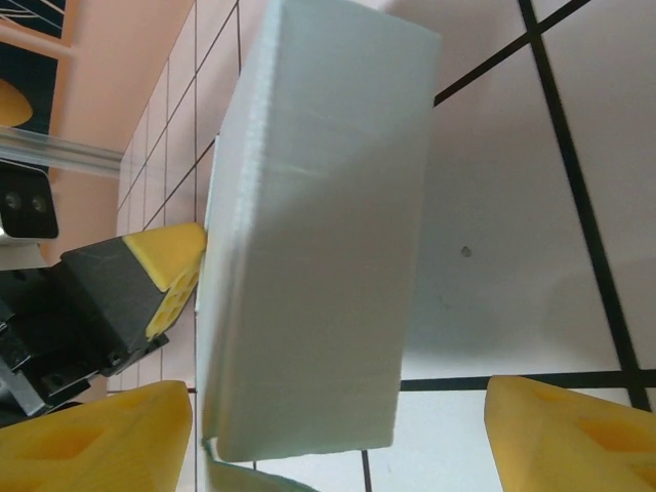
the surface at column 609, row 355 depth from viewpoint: 9.8 centimetres
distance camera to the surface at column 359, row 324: 9.0 centimetres
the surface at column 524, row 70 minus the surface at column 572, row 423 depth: 5.6 centimetres
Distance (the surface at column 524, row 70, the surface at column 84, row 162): 82.4 centimetres
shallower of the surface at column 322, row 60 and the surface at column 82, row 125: the surface at column 322, row 60
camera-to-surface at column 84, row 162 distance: 75.4 centimetres
